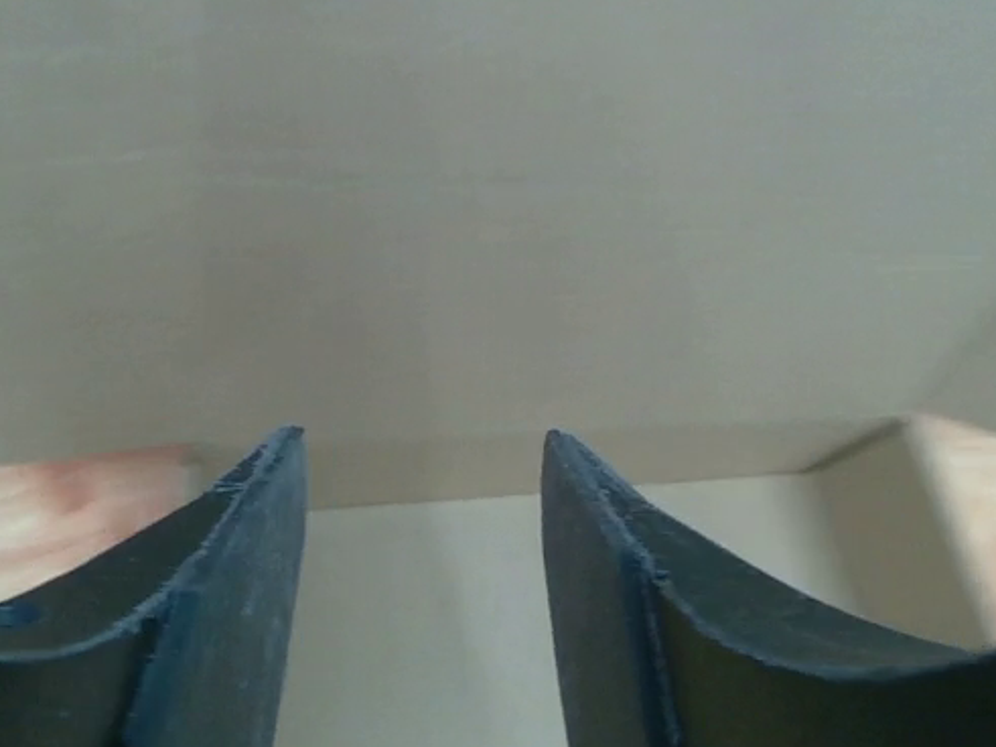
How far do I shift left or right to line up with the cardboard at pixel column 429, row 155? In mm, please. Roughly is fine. 1mm to the right.
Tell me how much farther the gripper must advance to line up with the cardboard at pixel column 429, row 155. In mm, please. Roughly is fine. Approximately 69mm.
